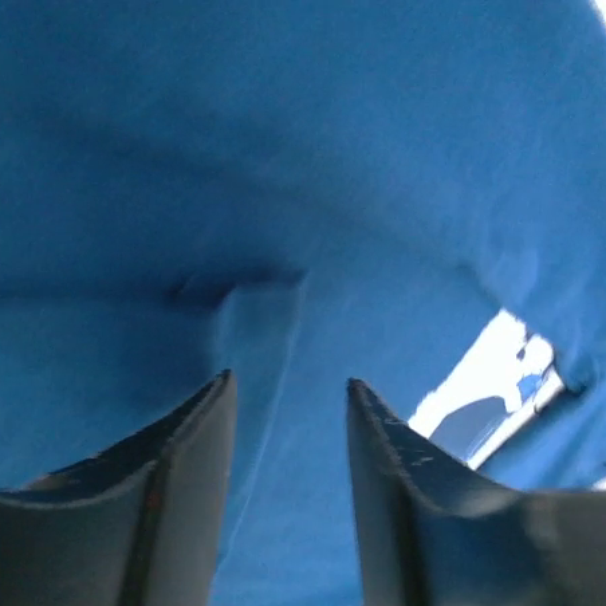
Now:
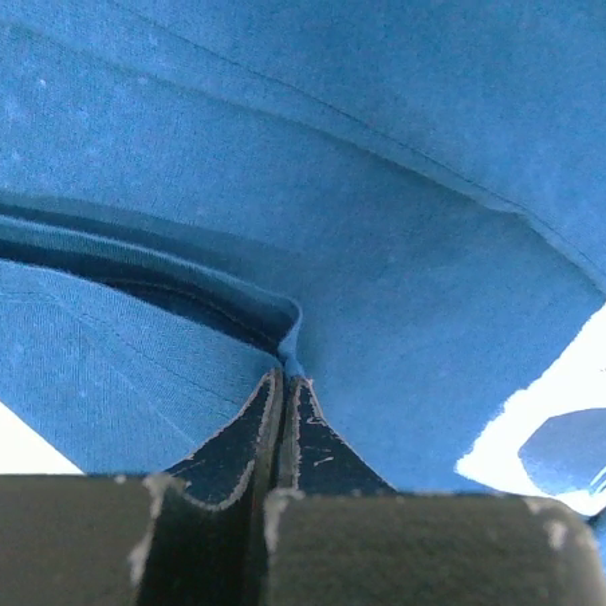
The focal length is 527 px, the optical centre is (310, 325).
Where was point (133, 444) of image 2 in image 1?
hidden
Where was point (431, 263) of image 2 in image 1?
[377, 296]
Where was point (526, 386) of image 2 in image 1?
[435, 389]
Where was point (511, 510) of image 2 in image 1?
on the gripper
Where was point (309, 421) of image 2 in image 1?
on the gripper
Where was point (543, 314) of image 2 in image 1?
[455, 329]
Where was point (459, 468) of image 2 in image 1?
hidden
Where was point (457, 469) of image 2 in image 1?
hidden
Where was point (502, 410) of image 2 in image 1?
[416, 412]
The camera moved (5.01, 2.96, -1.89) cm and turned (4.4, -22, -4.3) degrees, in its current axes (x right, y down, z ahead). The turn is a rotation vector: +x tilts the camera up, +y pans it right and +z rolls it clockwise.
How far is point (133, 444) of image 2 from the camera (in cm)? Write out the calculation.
In image 1: hidden, so can't triangulate
Depth ≈ 20.4 cm
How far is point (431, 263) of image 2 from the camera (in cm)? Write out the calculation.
In image 1: (377, 296)
Lens distortion: small
Without the rotation = (377, 296) rotated by (-4.4, 22, 4.3) degrees = (606, 350)
Shift in x = 606 - 431 = 175 px
Pixels from centre = 606 - 310 = 296 px
Depth = (focal length × move right - pixels from centre × move ahead) / shift = (527 × 5.01 - 296 × (-1.89)) / 175 = (2640.27 - (-559.44)) / 175 = 3199.71 / 175 = 18.3 cm
